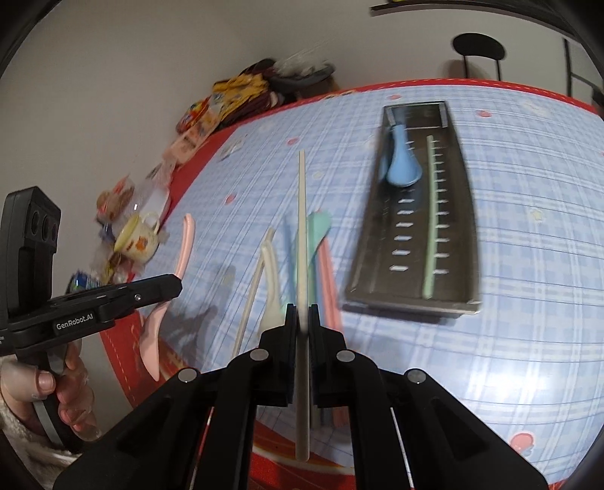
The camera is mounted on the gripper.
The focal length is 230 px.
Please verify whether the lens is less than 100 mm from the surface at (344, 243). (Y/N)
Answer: N.
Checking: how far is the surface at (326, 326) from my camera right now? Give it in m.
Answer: 0.190 m.
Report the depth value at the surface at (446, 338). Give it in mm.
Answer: 142 mm.
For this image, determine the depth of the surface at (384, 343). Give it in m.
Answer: 0.164 m.
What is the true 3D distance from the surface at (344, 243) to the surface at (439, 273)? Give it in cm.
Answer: 9.9 cm.
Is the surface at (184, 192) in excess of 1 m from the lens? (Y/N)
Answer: N.
